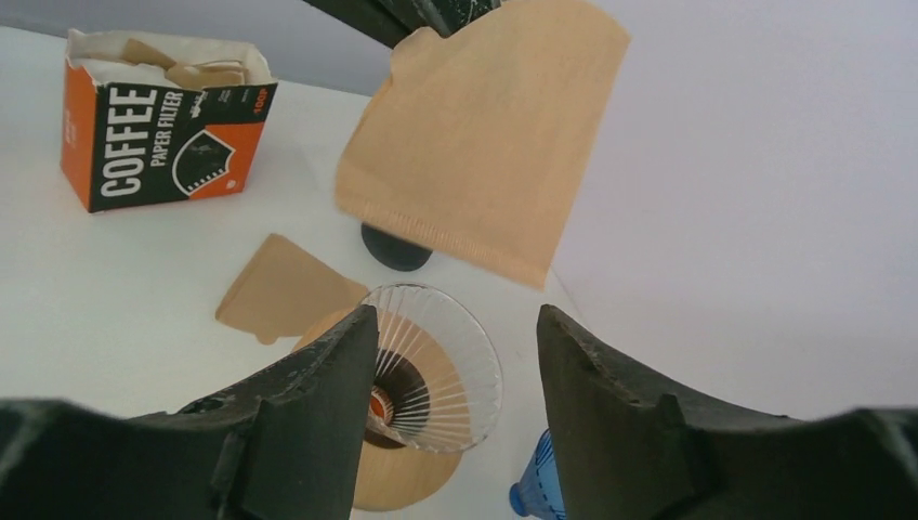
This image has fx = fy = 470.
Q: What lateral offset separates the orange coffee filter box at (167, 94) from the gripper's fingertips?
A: Something like 20.5 cm left.
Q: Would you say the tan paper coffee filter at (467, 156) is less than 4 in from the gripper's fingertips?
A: yes
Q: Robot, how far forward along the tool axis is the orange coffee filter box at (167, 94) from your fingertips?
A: 21.4 cm or so.
